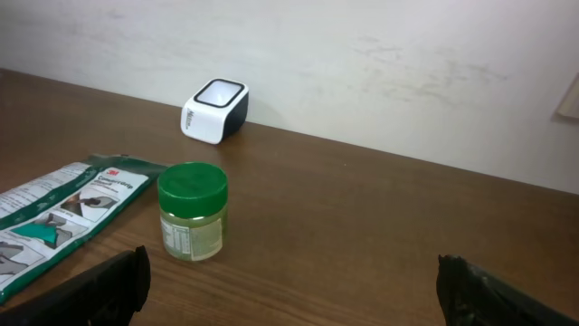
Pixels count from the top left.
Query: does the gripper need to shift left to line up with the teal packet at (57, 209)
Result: yes
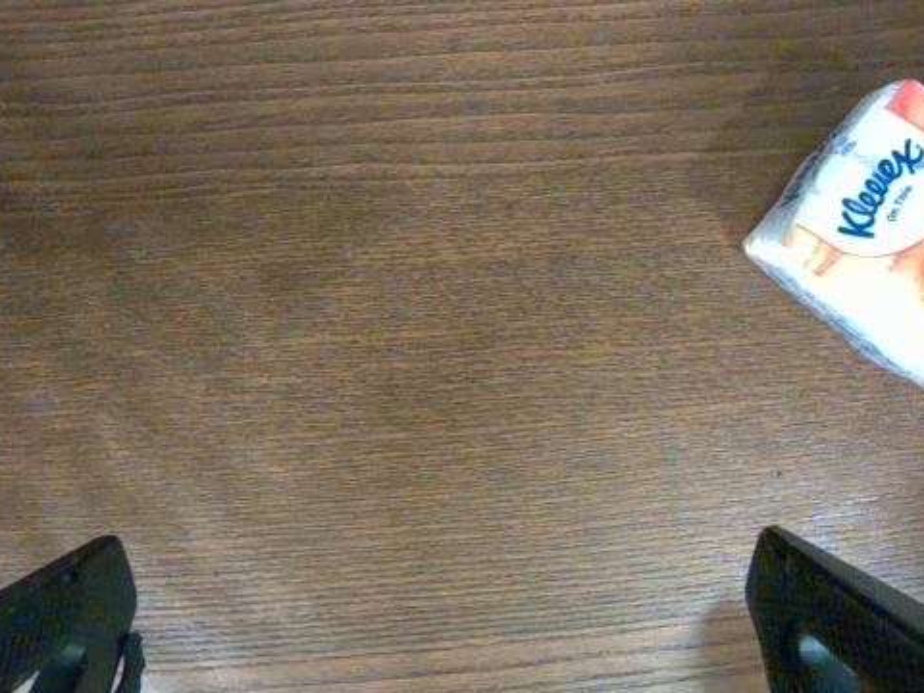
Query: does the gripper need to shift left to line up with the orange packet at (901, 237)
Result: no
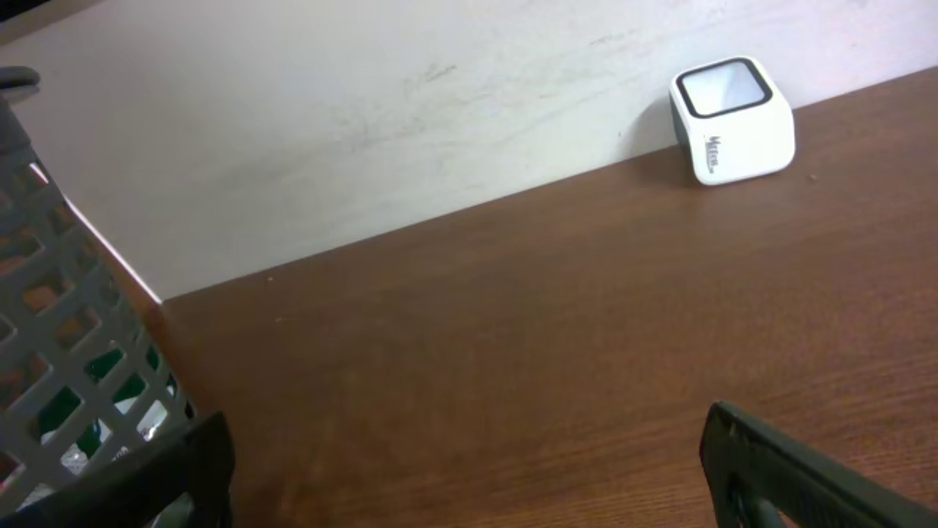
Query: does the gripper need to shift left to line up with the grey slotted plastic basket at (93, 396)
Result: yes
